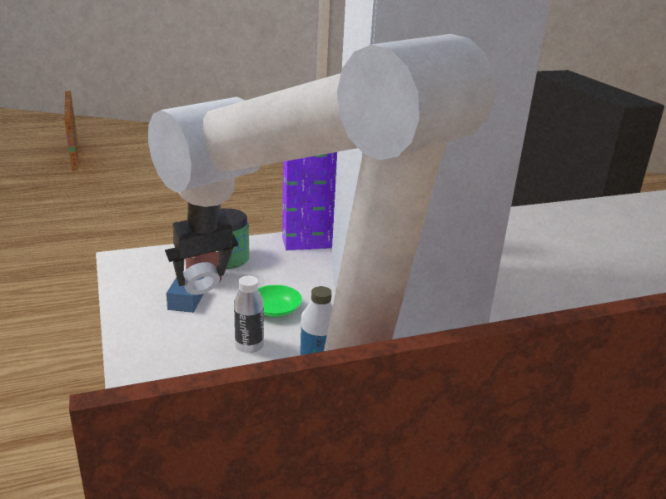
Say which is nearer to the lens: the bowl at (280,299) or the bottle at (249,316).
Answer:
bottle
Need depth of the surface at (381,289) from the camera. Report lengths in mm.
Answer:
645
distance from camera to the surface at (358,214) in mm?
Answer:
618
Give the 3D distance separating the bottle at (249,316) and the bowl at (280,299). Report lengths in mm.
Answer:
173
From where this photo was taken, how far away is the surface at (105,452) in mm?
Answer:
521
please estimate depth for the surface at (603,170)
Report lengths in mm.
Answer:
2189
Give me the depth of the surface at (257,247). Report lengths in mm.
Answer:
1376
